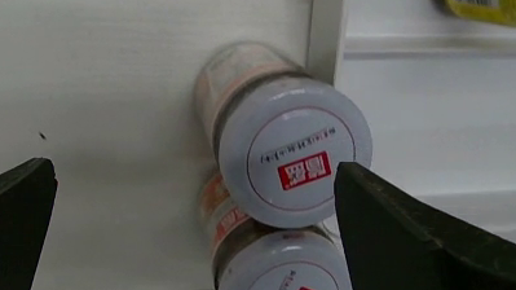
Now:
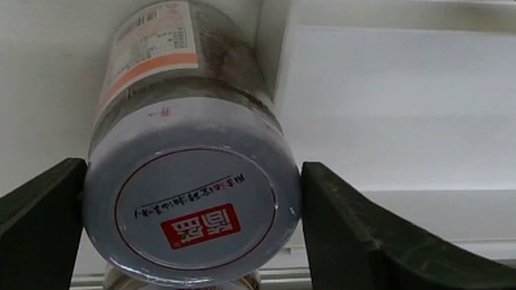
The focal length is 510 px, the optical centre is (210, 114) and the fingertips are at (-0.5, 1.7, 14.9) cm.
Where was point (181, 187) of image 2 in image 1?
[293, 137]
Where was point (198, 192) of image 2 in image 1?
[304, 141]
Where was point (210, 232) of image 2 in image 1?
[310, 175]
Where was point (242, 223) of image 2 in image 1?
[332, 168]
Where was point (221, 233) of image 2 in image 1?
[318, 177]
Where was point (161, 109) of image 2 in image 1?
[275, 84]
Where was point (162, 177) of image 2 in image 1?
[280, 131]
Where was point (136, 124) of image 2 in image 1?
[259, 97]
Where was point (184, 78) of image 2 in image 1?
[283, 72]
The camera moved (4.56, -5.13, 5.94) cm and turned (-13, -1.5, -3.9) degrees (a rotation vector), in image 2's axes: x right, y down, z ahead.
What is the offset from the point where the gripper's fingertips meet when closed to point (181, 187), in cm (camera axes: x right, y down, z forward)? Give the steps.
Same point in image 1: (293, 137)
Lens distortion: small
Corrected for the turn = (293, 137) rotated by (13, 1.5, 3.9) degrees = (310, 26)
Shift in y = 26 − 187 = -161 px
Pixels from centre = 26 − 114 = -88 px
Depth = (focal length × move down − pixels from centre × move ahead) / shift = (510 × (-5.13) − (-88) × 5.94) / (-161) = (-2616.3 − (-522.72)) / (-161) = -2093.58 / (-161) = 13.0 cm
Right of the camera = (x − centre x) × depth / focal length = (181 − 210) × 13.0 / 510 = -0.7 cm
Down from the camera = (y − centre y) × depth / focal length = (187 − 114) × 13.0 / 510 = 1.9 cm
From the fingertips = (right, down, depth) − fingertips = (-0.7, 1.9, 13.0) − (-0.5, 1.7, 14.9) = (-0.2, 0.2, -1.9) cm
If I closed now, would that point be between the fingertips? maybe
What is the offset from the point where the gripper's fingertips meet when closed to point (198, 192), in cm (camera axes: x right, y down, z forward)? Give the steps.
Same point in image 1: (304, 141)
Lens distortion: small
Corrected for the turn = (304, 141) rotated by (13, 1.5, 3.9) degrees = (321, 31)
Shift in y = 31 − 192 = -161 px
Pixels from centre = 31 − 114 = -83 px
Depth = (focal length × move down − pixels from centre × move ahead) / shift = (510 × (-5.13) − (-83) × 5.94) / (-161) = (-2616.3 − (-493.02)) / (-161) = -2123.28 / (-161) = 13.2 cm
Right of the camera = (x − centre x) × depth / focal length = (198 − 210) × 13.2 / 510 = -0.3 cm
Down from the camera = (y − centre y) × depth / focal length = (192 − 114) × 13.2 / 510 = 2.0 cm
From the fingertips = (right, down, depth) − fingertips = (-0.3, 2.0, 13.2) − (-0.5, 1.7, 14.9) = (0.2, 0.3, -1.7) cm
If I closed now, would that point be between the fingertips? maybe
